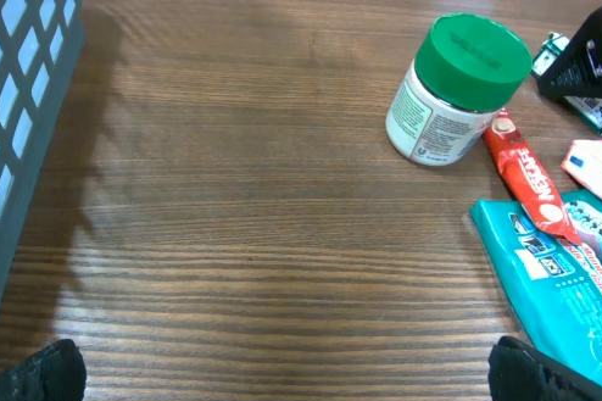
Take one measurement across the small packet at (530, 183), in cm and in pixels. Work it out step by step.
Physical span ~ 2.8 cm
Endpoints: (514, 194), (546, 173)
Apparent span = sqrt((546 - 514)**2 + (194 - 173)**2) = 38 px
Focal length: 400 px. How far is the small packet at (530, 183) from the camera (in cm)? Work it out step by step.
Distance from the camera = focal length * physical span / apparent span = 400 * 2.8 / 38 = 29.5 cm
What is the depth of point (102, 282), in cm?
22.2
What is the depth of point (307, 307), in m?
0.231
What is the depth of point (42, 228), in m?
0.233
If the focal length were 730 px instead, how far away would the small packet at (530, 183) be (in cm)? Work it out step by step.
Distance from the camera = focal length * physical span / apparent span = 730 * 2.8 / 38 = 53.8 cm
